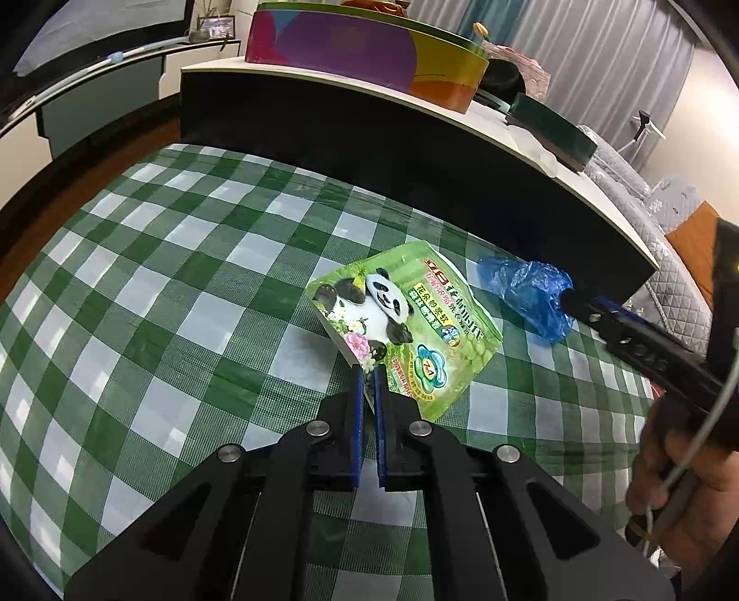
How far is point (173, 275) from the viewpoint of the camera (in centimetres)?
15.0

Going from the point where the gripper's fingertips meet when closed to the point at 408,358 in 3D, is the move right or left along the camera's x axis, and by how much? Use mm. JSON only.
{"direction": "right", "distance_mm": 19}

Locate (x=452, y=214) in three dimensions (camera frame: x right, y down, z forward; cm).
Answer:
(7.7, -8.1, 25.0)

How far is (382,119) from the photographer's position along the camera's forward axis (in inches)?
7.85

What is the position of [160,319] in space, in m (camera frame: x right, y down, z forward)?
(-0.120, 0.010, 0.131)

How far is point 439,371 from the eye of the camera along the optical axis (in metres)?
0.142

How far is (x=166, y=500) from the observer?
0.042 metres

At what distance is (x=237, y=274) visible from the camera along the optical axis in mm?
165

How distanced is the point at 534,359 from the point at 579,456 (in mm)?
90

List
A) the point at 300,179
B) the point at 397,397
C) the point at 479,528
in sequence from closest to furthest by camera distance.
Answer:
the point at 479,528
the point at 397,397
the point at 300,179

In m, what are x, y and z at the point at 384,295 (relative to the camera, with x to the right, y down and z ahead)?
(0.008, -0.003, 0.148)

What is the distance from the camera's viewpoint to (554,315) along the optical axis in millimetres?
194

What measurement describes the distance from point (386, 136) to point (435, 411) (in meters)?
0.209

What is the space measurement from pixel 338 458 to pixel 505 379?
0.146m

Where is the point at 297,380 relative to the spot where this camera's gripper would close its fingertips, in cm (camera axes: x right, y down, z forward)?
(-3.7, 0.5, 0.7)

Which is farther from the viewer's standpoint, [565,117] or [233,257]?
[565,117]

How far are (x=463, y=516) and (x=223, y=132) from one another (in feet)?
1.097

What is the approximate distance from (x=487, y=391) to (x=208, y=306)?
17.8 centimetres

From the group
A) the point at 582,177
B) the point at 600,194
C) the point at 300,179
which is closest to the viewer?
the point at 300,179

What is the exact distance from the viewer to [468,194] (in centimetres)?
23.1

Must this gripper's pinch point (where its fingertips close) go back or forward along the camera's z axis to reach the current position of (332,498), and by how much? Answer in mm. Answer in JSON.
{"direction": "back", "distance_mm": 23}

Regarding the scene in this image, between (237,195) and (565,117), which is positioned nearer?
(237,195)

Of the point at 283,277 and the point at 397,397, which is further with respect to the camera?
the point at 283,277

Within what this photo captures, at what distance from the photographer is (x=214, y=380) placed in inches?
4.86

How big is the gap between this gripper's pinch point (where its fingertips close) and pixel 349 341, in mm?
21

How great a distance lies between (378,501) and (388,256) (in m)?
0.134

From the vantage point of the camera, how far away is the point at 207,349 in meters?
0.132
